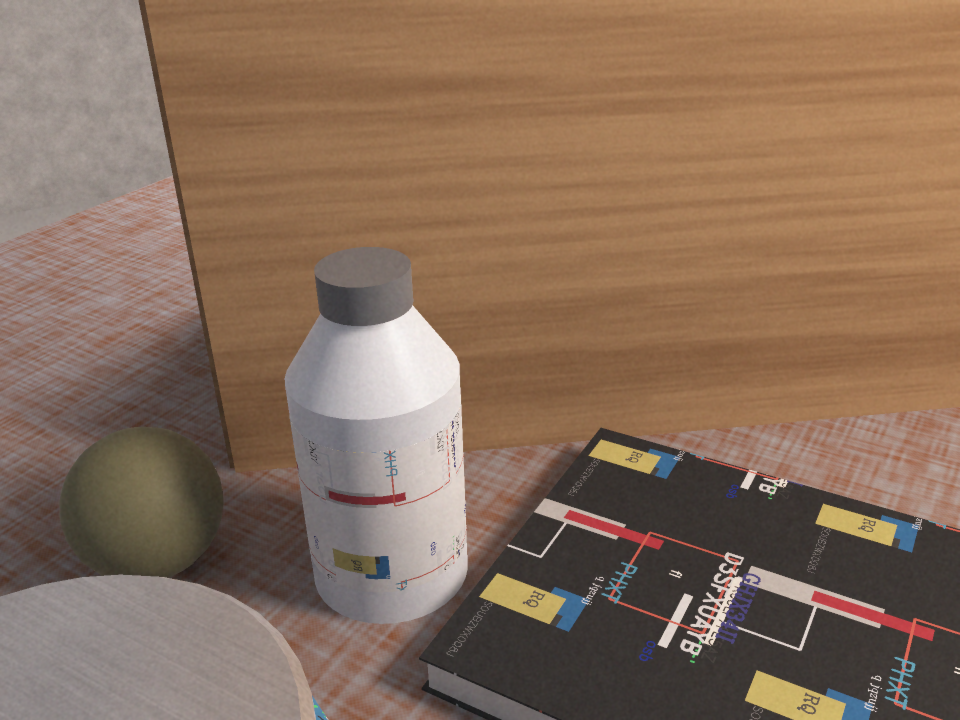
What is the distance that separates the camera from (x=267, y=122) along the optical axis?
1.112ft

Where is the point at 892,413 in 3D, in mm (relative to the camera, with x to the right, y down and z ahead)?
(190, 25, 439)

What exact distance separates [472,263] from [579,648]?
0.153 metres

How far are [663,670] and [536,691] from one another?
0.132 ft

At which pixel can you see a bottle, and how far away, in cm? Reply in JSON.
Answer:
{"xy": [378, 443], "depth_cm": 29.5}

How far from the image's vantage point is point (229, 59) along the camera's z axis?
0.327 m

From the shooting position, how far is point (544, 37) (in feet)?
1.101

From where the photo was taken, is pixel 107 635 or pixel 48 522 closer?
pixel 107 635

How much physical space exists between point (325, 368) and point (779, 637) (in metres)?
0.168

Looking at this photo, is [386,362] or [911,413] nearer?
[386,362]

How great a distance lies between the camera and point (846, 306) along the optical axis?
1.335 feet

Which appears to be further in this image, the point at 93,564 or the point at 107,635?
the point at 93,564

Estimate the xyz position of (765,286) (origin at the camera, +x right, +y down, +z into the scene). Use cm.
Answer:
(11.9, -3.1, 39.7)

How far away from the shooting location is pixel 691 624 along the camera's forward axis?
0.310m

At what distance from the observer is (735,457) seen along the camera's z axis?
0.413 m

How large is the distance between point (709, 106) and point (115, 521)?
10.19 inches

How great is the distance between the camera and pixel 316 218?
0.359 m

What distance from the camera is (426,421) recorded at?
0.299m
